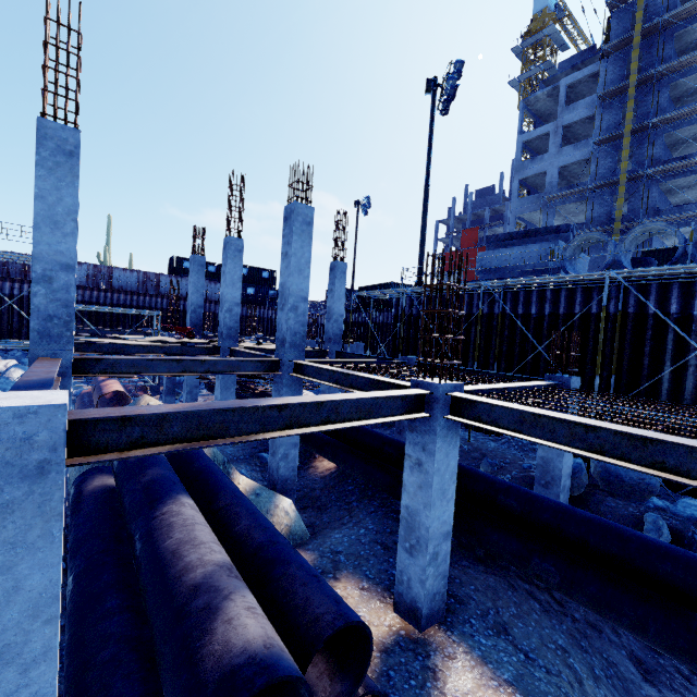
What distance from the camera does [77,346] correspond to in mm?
10711

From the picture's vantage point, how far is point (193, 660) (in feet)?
9.59

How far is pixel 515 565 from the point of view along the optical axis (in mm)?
6336

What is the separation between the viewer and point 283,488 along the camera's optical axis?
9.48 m

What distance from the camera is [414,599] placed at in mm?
5547

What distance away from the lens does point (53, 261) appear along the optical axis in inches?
245

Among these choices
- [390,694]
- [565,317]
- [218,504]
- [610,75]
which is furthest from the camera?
[610,75]

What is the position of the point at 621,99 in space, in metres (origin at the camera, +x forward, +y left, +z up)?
(31.11, -24.35, 22.21)

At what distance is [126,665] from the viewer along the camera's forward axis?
3426 mm

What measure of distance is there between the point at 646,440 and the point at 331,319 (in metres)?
13.4

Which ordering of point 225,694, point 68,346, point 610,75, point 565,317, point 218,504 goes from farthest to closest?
point 610,75
point 565,317
point 68,346
point 218,504
point 225,694

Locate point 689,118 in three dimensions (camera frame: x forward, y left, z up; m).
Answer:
(27.55, -26.99, 18.21)

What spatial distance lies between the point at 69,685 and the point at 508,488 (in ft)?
22.8

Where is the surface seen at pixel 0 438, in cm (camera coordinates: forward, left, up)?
(236, 235, -61)

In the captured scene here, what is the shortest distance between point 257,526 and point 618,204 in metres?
36.7

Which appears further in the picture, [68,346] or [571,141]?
[571,141]

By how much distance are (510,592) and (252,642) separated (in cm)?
579

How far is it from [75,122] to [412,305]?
14.8m

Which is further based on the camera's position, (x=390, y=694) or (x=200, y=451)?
(x=200, y=451)

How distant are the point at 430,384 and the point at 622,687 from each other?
6.06m

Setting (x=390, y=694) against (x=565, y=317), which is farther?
(x=565, y=317)

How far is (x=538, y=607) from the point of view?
6621mm

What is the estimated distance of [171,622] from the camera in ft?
11.0
